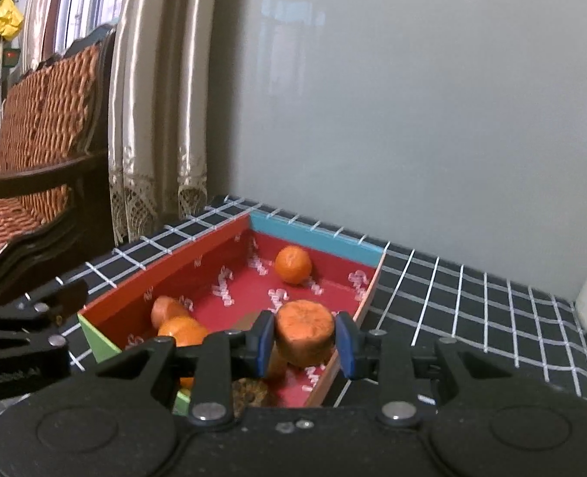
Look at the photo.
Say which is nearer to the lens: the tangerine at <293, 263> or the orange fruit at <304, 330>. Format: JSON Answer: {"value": "orange fruit"}
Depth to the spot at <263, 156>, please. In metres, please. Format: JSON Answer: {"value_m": 0.602}
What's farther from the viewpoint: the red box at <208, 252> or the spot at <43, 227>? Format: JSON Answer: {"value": "spot at <43, 227>"}
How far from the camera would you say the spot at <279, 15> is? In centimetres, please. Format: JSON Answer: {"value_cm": 48.3}
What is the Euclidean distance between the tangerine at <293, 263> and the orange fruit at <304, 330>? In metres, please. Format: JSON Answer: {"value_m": 0.216}
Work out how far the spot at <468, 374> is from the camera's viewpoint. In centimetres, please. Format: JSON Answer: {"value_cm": 6.4}
